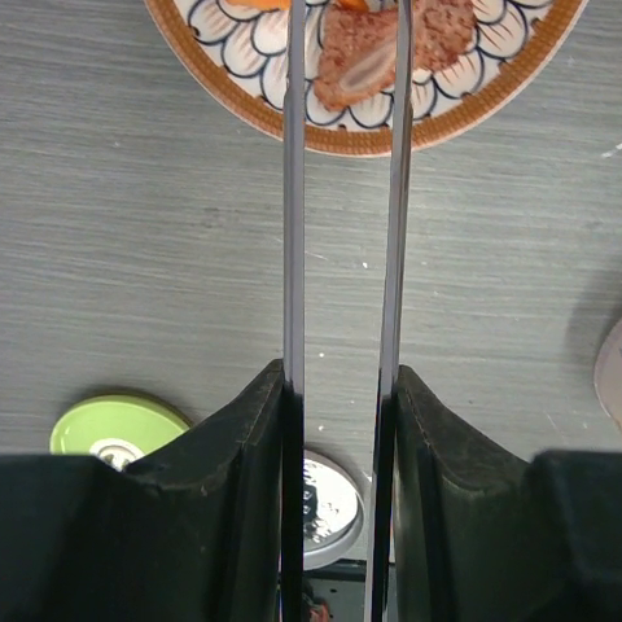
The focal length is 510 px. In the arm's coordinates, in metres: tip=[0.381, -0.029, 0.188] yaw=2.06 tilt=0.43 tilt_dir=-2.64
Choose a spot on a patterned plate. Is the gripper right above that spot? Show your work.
Patterned plate: pixel (318, 123)
Spot straight below the gripper: (341, 216)
Error right in the picture ≈ -0.012 m
Error up in the picture ≈ 0.055 m
Picture right, in the arm's axes = (cos(yaw), sin(yaw)) = (cos(2.06), sin(2.06)) = (-0.470, 0.883)
Picture up, in the arm's axes = (-sin(yaw), cos(yaw)) = (-0.883, -0.470)
Move = error right × picture right + error up × picture up = -0.012 × (-0.470, 0.883) + 0.055 × (-0.883, -0.470) = (-0.043, -0.036) m
Target = tip + move = (0.381, -0.029) + (-0.043, -0.036) = (0.338, -0.065) m
Length of the move = √((-0.043)² + (-0.036)²) = 0.056 m
Lined up (within 0.02 m)? 0.056 ≥ 0.02, so no
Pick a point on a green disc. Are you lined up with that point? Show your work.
Green disc: pixel (117, 425)
Spot straight below the gripper: (341, 216)
Error right in the picture ≈ -0.161 m
Error up in the picture ≈ -0.154 m
Picture right, in the arm's axes = (cos(yaw), sin(yaw)) = (cos(2.06), sin(2.06)) = (-0.470, 0.883)
Picture up, in the arm's axes = (-sin(yaw), cos(yaw)) = (-0.883, -0.470)
Move = error right × picture right + error up × picture up = -0.161 × (-0.470, 0.883) + (-0.154) × (-0.883, -0.470) = (0.212, -0.070) m
Target = tip + move = (0.381, -0.029) + (0.212, -0.070) = (0.593, -0.099) m
Length of the move = √(0.212² + (-0.070)²) = 0.223 m
Lined up (within 0.02 m)? 0.223 ≥ 0.02, so no
